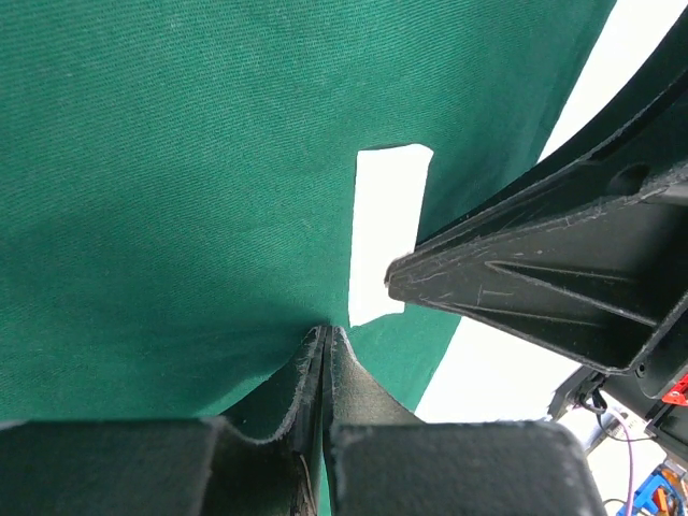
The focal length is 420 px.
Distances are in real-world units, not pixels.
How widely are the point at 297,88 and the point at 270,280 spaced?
0.052 m

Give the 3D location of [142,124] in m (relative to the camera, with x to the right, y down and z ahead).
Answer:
(-0.040, -0.026, 0.080)

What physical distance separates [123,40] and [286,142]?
0.127 ft

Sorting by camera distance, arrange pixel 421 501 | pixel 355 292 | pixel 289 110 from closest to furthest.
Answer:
pixel 421 501
pixel 289 110
pixel 355 292

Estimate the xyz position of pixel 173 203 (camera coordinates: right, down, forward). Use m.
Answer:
(-0.039, -0.013, 0.092)

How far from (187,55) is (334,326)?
9.7 cm

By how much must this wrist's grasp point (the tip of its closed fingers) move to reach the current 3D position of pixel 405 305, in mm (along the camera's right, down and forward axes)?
(30, -6, 23)

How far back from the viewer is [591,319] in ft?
0.442

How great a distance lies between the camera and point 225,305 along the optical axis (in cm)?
11.5

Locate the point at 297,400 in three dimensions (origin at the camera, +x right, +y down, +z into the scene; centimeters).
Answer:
(-1.1, 2.8, 8.3)

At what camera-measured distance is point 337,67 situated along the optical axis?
0.319 feet

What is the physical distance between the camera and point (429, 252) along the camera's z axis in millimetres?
137

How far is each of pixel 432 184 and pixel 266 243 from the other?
2.40 inches

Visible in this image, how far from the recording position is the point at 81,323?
0.093 meters

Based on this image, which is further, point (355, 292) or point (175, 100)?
point (355, 292)

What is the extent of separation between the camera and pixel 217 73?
83 millimetres

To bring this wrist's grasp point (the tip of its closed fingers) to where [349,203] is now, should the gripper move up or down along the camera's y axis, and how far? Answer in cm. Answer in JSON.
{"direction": "up", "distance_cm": 4.1}

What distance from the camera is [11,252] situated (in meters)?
0.078

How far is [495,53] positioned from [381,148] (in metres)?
0.048

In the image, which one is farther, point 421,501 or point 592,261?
point 592,261

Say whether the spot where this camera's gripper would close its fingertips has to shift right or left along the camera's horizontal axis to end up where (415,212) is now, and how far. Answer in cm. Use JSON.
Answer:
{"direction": "right", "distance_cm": 3.0}

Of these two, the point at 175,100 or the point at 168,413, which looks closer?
the point at 175,100

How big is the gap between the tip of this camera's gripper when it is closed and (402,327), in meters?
0.042

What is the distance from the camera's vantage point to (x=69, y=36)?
2.64 inches

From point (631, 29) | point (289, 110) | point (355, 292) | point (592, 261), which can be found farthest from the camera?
point (631, 29)

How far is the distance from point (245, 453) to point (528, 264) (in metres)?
0.108

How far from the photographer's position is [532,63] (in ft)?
0.455
